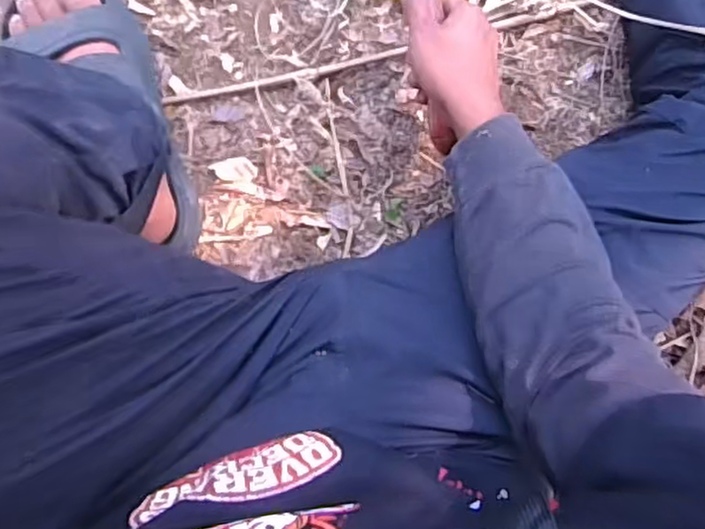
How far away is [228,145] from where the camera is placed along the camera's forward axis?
0.655 meters

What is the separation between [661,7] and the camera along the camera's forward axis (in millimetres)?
549

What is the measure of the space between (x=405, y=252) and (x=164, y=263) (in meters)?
0.176

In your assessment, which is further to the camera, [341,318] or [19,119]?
[341,318]

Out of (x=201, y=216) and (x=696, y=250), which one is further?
(x=201, y=216)

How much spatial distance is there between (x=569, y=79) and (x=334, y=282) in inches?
13.36

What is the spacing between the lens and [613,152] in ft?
1.707

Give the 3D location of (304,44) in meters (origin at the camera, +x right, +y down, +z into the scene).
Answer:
(-0.042, -0.212, 0.653)

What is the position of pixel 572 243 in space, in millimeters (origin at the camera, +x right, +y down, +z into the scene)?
(161, -16, 465)

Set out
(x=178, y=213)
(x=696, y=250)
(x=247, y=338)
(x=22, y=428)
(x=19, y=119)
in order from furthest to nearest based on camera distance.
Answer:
(x=178, y=213), (x=696, y=250), (x=247, y=338), (x=19, y=119), (x=22, y=428)

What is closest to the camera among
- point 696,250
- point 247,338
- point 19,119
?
point 19,119

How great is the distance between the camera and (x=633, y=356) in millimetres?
403

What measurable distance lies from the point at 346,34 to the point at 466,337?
33.9 centimetres

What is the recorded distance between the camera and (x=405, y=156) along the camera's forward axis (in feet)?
2.117

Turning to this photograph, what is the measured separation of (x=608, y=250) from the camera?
1.618 ft

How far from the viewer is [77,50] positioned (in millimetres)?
584

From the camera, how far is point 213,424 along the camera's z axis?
16.74 inches

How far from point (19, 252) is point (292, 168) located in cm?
36.1

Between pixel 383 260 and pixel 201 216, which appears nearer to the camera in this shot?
pixel 383 260

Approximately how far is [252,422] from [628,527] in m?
0.236

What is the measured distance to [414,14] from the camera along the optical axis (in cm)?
52.4

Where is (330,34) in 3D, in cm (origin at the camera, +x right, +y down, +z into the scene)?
(-1.7, -22.4, 65.4)

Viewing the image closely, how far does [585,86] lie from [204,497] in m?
0.511
